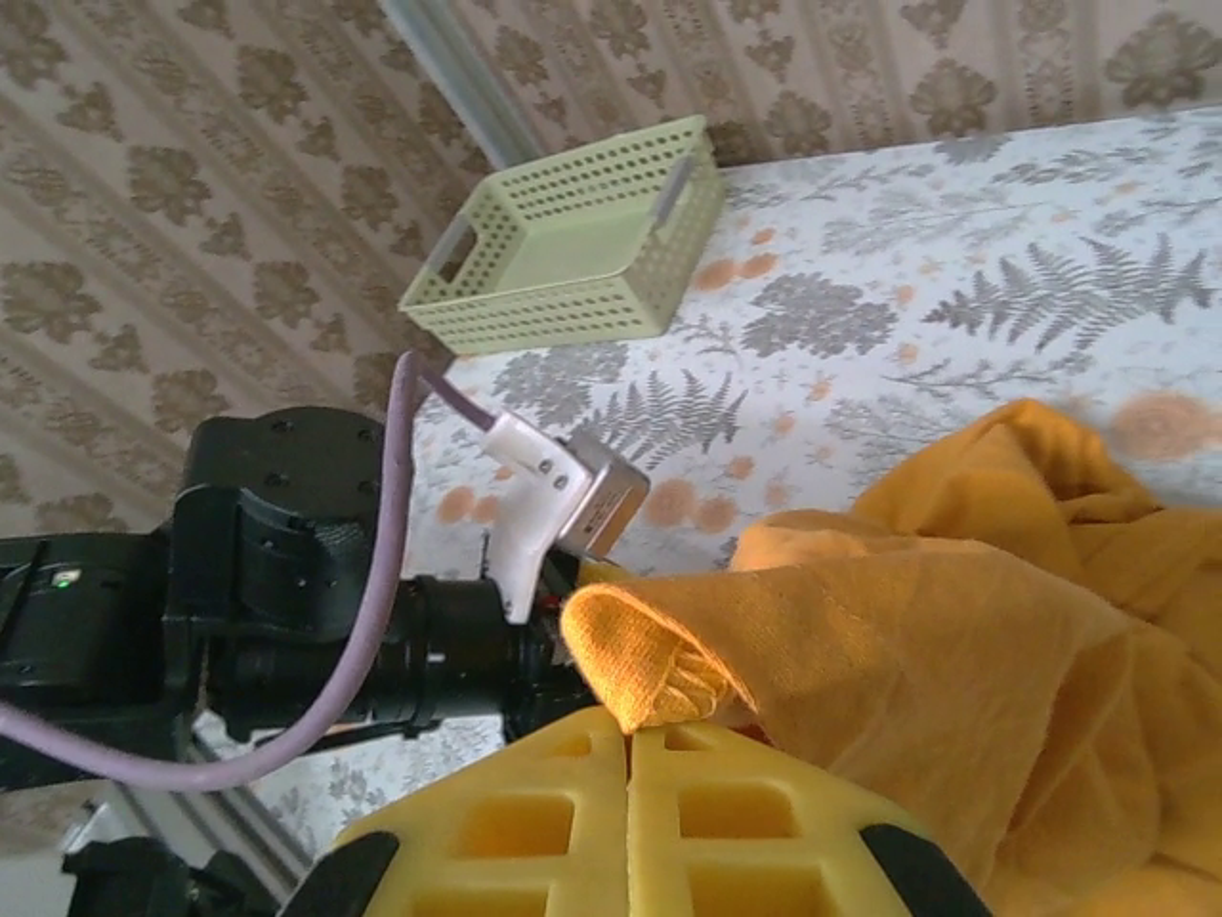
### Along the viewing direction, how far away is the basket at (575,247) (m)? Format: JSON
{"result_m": 0.803}

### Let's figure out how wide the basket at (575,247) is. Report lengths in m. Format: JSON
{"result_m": 0.328}

